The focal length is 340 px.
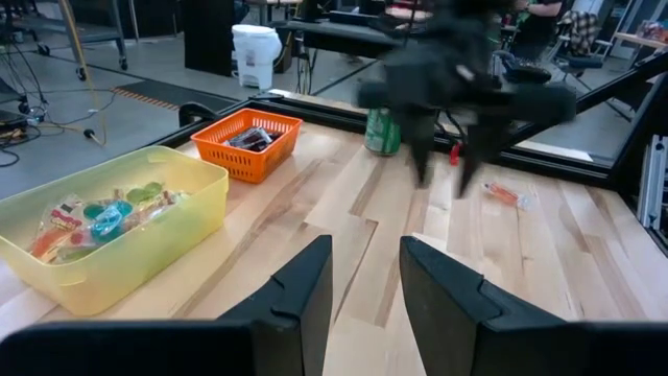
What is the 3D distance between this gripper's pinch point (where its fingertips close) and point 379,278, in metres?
0.257

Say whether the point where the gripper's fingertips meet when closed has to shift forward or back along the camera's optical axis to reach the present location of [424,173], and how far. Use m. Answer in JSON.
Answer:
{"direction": "forward", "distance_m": 0.224}

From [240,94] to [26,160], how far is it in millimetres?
1943

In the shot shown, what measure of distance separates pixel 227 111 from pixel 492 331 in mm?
707

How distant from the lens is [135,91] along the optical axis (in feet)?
11.261

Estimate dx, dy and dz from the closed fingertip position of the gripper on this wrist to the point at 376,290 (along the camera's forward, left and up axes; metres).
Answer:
(0.230, -0.029, -0.081)

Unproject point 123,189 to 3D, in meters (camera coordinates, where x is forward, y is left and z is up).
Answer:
(0.390, 0.248, 0.002)

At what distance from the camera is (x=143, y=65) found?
4.212 meters

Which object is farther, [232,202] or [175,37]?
[175,37]

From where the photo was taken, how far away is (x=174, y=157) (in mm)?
410

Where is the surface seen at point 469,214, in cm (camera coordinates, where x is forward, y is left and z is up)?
(47.5, -18.6, -3.3)

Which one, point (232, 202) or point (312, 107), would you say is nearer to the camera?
point (232, 202)

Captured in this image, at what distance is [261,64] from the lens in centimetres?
364.1

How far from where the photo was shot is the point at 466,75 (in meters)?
0.254

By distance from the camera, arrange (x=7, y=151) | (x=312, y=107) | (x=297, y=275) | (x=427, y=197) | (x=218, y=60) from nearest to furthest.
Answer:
(x=297, y=275) → (x=427, y=197) → (x=312, y=107) → (x=7, y=151) → (x=218, y=60)

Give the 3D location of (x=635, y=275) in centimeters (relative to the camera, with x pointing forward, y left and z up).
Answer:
(39.9, -35.5, -10.0)

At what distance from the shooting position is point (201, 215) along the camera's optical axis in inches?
14.07

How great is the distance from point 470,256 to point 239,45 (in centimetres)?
378.4

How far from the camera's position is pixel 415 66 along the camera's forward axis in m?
0.228

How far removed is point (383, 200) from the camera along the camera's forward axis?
0.486 metres

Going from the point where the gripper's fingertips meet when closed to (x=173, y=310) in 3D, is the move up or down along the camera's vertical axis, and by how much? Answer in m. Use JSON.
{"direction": "down", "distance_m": 0.086}

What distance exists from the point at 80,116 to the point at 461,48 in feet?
11.453

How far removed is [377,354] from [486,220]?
0.893 ft

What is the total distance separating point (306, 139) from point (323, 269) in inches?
22.82

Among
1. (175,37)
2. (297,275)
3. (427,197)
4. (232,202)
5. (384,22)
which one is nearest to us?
(297,275)

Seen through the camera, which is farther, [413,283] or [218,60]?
[218,60]

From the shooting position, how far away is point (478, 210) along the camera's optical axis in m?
0.488
